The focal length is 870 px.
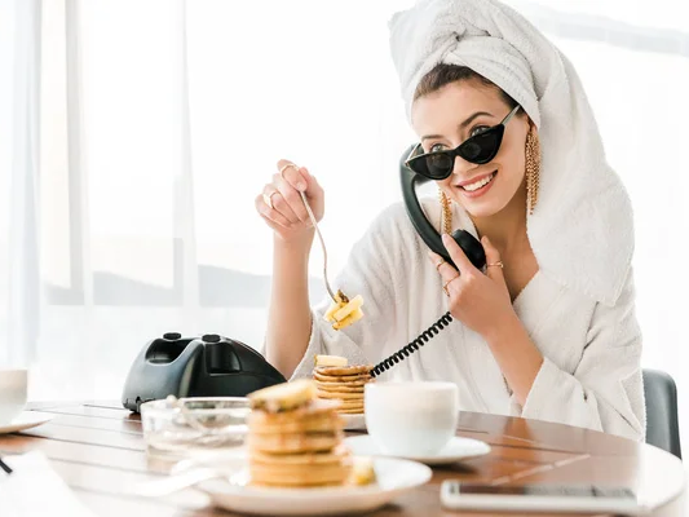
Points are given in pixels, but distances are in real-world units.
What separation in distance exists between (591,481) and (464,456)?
125 millimetres

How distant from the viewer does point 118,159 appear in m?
2.59

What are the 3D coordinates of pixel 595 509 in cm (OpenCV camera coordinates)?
(18, 18, 64)

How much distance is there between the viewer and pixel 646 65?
3.73m

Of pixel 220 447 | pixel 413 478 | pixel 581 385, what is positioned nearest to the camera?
pixel 413 478

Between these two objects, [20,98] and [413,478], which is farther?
[20,98]

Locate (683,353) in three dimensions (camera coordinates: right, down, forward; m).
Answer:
(1.45, 0.41, 3.76)

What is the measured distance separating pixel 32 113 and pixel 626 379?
1722 millimetres

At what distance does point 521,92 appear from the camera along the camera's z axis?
1.78 meters

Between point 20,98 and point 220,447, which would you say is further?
point 20,98

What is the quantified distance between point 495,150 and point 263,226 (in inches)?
48.6

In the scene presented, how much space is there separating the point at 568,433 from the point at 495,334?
679 millimetres

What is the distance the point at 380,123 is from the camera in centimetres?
308

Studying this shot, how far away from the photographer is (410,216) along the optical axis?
2.04 metres

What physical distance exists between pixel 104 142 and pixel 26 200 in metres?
0.28

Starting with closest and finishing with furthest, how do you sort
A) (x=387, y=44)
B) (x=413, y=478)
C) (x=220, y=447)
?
(x=413, y=478)
(x=220, y=447)
(x=387, y=44)

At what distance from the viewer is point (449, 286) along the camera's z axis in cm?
189

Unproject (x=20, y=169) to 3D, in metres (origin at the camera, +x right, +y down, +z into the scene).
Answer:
(-0.91, -0.25, 2.44)

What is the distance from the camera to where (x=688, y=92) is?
3832 millimetres

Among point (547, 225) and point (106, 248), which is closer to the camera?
point (547, 225)

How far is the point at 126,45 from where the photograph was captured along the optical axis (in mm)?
2600

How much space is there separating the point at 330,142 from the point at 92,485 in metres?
2.29

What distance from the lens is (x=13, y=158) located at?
2.44m
